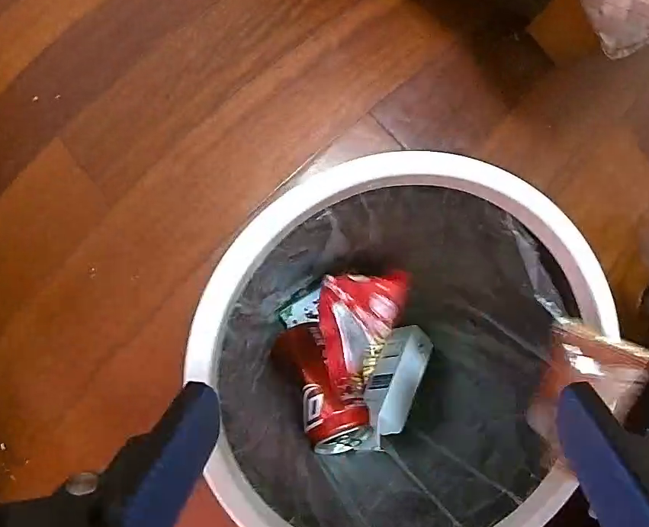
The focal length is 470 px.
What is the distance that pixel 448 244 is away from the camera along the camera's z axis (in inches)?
12.36

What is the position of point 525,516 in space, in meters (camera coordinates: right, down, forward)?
(0.117, 0.155, 0.234)

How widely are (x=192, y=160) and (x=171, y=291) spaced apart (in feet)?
0.468

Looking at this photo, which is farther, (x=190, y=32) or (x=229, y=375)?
(x=190, y=32)

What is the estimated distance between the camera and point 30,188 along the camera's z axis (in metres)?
0.467

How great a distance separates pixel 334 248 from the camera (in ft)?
1.145

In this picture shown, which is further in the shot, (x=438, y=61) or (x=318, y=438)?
(x=438, y=61)

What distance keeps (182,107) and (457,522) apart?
48.4 centimetres

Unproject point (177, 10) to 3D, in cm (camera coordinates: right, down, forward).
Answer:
(-19.3, -31.2, 50.4)

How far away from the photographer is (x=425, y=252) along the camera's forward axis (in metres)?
0.344

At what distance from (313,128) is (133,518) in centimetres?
48.2

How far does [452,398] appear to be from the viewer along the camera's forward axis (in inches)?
15.36

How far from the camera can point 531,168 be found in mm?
538

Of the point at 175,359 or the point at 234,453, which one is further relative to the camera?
the point at 175,359

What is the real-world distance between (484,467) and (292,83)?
1.447ft

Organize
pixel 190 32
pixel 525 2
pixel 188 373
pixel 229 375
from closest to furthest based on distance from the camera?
pixel 188 373 → pixel 229 375 → pixel 190 32 → pixel 525 2

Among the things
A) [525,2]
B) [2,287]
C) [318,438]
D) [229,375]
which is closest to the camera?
[229,375]

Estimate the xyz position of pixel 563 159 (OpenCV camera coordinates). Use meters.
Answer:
(0.312, -0.139, 0.546)

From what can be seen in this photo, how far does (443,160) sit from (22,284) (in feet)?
1.558

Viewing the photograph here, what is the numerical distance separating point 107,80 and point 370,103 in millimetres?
320

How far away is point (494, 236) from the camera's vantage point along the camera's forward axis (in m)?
0.271

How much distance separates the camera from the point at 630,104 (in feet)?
1.874

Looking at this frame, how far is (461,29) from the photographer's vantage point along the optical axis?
1.785 feet
